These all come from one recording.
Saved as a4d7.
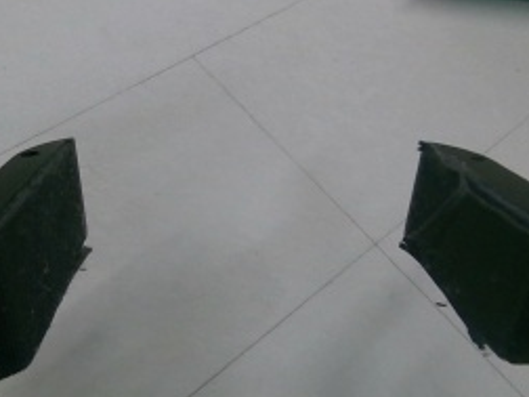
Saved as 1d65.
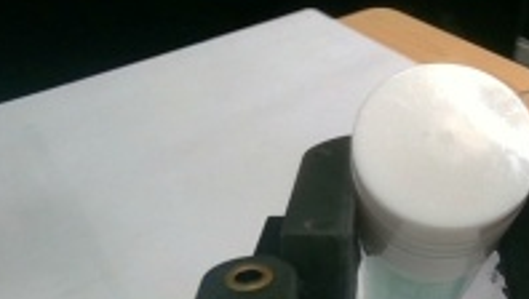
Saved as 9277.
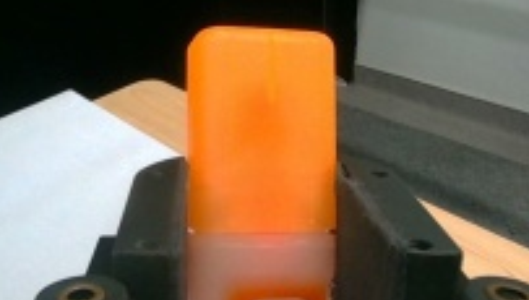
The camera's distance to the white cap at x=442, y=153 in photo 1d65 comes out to 8.2 centimeters.
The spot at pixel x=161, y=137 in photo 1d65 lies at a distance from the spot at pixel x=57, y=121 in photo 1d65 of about 9.3 centimeters.
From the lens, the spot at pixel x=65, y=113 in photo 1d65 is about 50.0 centimeters away.
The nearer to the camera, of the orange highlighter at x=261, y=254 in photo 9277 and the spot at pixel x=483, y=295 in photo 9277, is the spot at pixel x=483, y=295 in photo 9277.
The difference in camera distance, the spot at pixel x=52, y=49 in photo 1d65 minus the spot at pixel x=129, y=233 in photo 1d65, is 63.7 centimeters.
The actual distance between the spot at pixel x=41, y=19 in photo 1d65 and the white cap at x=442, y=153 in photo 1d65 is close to 99.1 centimeters.
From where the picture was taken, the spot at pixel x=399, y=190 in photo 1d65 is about 8.1 centimeters away.
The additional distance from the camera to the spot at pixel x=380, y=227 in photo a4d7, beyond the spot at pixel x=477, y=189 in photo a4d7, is 5.6 centimeters.
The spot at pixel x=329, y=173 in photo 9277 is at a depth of 9.9 centimeters.
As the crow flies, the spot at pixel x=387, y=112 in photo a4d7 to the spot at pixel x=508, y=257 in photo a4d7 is 9.5 centimeters.
